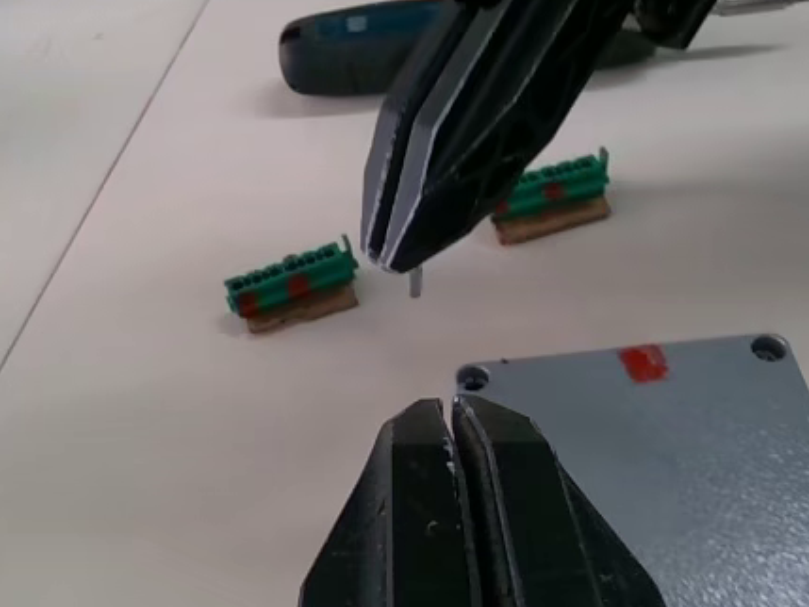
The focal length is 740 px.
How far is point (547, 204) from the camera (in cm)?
28.0
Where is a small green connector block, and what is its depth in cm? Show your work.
Pixel: (306, 287)
Edge pixels: (232, 310), (357, 267)
Size in pixels = √((357 − 232)² + (310 − 267)²) = 132 px
Real size ≈ 4.9 cm
Depth = focal length × real size ÷ size in pixels = 740 × 4.9 ÷ 132 = 27.5 cm
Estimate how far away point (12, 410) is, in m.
0.28
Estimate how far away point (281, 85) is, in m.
0.38
